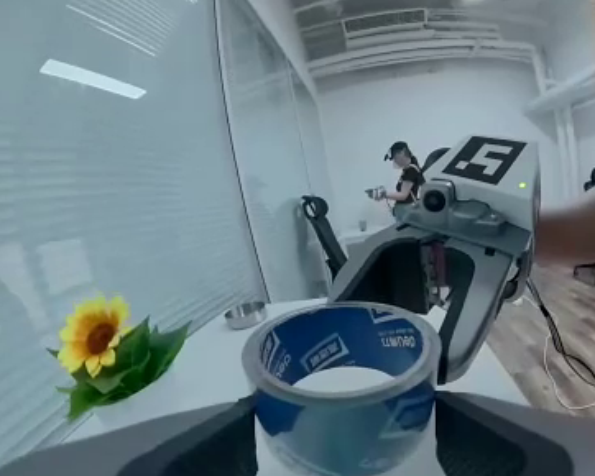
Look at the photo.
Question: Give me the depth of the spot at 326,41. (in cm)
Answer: 273.5

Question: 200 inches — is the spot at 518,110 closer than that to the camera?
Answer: yes

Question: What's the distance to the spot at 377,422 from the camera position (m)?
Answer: 0.069

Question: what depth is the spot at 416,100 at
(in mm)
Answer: 2714

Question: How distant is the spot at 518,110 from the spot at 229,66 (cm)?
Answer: 349.8

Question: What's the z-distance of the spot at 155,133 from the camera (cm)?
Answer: 60.4

